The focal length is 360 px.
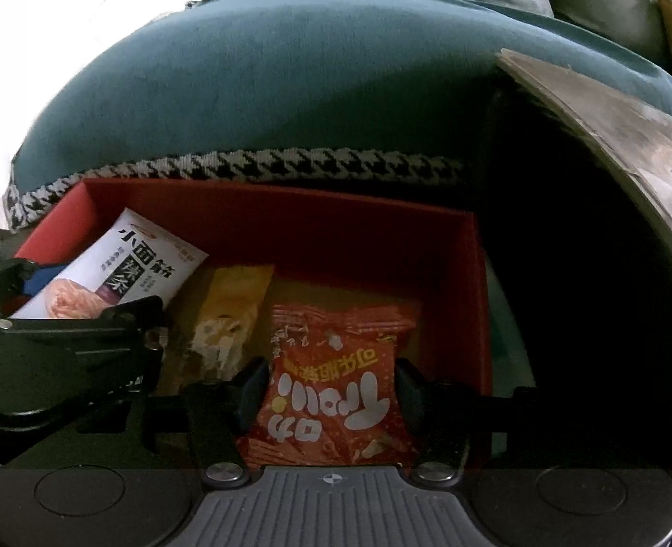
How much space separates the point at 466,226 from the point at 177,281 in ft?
0.568

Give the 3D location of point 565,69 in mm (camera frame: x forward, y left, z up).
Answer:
(194, -172, 155)

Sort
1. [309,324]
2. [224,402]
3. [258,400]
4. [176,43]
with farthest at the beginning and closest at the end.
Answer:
[176,43] → [309,324] → [258,400] → [224,402]

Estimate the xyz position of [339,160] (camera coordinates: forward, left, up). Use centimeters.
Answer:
(22.8, -0.3, 7.5)

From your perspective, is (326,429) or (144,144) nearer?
(326,429)

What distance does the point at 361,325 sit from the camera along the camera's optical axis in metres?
0.141

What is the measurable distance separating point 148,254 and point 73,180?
105 millimetres

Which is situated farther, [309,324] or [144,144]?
[144,144]

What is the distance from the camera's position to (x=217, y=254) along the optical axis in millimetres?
239

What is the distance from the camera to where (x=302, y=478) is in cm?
5.5

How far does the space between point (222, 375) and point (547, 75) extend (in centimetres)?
26.2

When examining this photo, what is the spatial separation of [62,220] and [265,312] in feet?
0.553

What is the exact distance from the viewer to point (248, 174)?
0.223m

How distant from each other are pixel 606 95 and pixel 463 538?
267mm

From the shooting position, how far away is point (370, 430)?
0.121 meters

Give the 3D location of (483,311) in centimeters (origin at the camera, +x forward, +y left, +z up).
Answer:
(14.4, -6.4, -1.6)

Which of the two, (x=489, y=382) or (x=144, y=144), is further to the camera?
(x=144, y=144)

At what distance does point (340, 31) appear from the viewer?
19.0 centimetres

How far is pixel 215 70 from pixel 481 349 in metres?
0.214

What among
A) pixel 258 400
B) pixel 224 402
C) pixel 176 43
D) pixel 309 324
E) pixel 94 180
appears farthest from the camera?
pixel 94 180

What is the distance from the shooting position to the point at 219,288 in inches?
8.74

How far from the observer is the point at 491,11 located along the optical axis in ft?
1.211

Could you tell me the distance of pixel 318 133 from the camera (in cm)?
21.5
